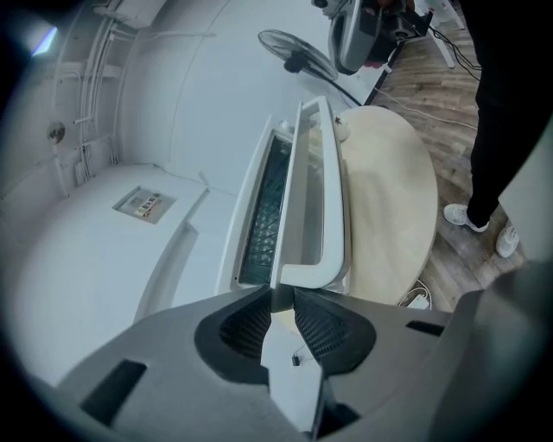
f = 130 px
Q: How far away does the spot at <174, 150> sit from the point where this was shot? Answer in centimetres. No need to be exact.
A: Looks like 121 centimetres.
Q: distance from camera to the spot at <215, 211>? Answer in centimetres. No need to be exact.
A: Roughly 137 centimetres.
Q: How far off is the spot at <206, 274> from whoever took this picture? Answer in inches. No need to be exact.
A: Looks like 37 inches.
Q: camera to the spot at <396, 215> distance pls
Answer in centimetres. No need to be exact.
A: 20 centimetres from the camera.
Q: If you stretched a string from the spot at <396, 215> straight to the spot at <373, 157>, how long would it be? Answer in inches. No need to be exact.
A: Roughly 7 inches in a straight line.
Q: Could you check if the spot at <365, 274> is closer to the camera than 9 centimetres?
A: No
